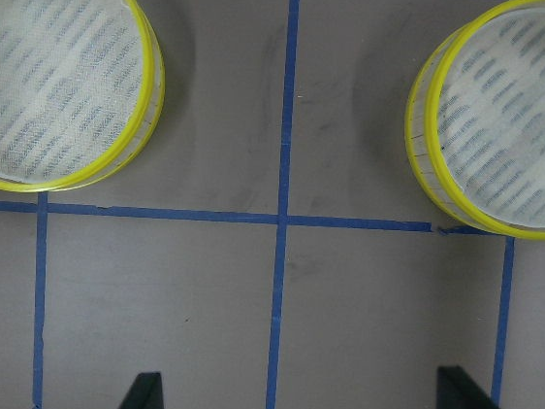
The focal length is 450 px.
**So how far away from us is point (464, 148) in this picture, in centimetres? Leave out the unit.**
43.2

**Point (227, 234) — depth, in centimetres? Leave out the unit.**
45.5

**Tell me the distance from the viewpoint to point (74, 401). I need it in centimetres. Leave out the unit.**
46.1

